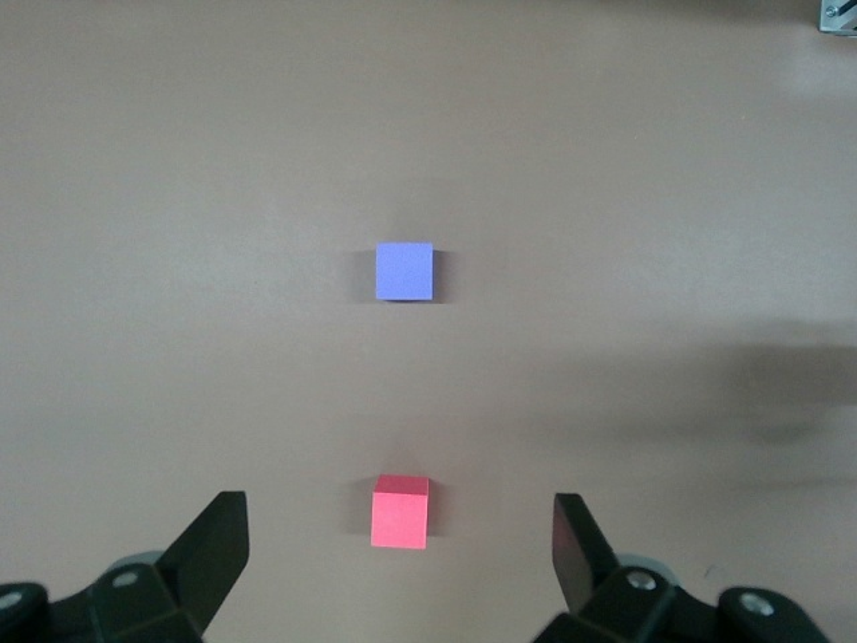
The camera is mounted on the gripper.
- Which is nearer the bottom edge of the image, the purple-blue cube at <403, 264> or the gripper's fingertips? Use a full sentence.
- The gripper's fingertips are nearer the bottom of the image than the purple-blue cube at <403, 264>.
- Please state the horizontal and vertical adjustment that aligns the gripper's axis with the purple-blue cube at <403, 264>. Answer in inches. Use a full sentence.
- The alignment correction needed for the purple-blue cube at <403, 264> in the gripper frame is 0.8 in to the left and 3.7 in up.
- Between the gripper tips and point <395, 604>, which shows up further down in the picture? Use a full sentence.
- In the picture, point <395, 604> appears further down.
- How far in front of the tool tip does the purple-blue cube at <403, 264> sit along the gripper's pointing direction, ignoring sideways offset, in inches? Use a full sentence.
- To be level with the purple-blue cube at <403, 264>, the gripper must still advance 15.8 in.
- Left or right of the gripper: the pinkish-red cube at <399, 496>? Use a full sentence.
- Aligning the TCP with the pinkish-red cube at <399, 496> requires a shift to the left.
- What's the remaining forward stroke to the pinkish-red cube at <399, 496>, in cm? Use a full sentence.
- The pinkish-red cube at <399, 496> lies ahead of the gripper tips, along the gripper axis, by 39.3 cm.
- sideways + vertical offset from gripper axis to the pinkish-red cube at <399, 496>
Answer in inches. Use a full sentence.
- The alignment correction needed for the pinkish-red cube at <399, 496> in the gripper's frame is 1.0 in to the left and 6.2 in down.
